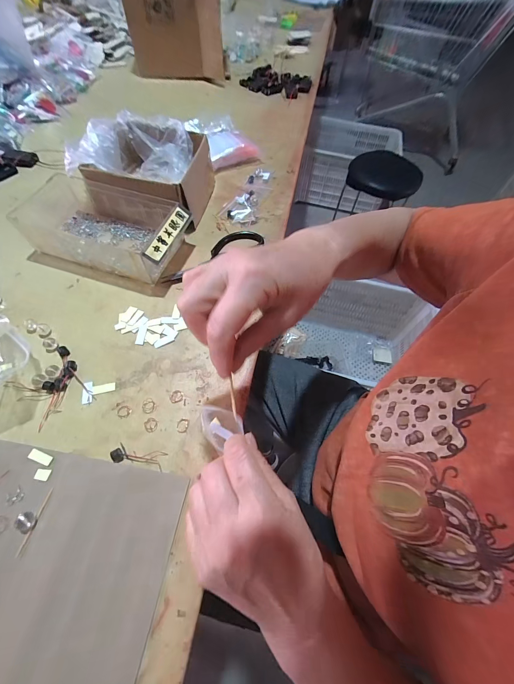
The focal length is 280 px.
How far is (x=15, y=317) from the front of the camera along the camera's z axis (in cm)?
39.8

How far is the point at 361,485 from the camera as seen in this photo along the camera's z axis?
1.036ft

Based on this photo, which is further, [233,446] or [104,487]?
[104,487]

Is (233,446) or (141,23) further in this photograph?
(141,23)

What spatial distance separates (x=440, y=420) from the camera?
0.843 ft

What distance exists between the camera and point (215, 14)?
0.692m

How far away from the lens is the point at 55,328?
0.391 meters

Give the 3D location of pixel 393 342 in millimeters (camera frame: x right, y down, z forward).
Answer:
(610, 1, 1238)

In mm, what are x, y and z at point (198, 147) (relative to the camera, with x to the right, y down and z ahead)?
(-112, -373, 531)

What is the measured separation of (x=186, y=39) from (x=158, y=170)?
1.941 ft

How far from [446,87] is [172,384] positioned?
2556mm

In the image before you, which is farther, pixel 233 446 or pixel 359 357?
pixel 359 357

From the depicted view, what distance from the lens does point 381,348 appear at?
4.059 feet

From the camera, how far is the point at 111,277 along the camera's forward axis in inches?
17.40

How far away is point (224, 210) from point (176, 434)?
0.415 metres

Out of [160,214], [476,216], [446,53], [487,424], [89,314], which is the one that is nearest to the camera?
[487,424]

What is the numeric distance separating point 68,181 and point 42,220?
0.085 meters

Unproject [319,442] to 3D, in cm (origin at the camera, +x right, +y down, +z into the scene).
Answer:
(11.1, 17.9, 49.3)

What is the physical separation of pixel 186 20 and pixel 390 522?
1169 millimetres

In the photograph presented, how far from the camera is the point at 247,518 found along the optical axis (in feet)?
0.562

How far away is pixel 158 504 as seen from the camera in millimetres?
292

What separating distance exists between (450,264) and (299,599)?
1.061 ft

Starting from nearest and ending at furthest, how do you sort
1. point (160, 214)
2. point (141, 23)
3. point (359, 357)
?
point (160, 214) < point (141, 23) < point (359, 357)
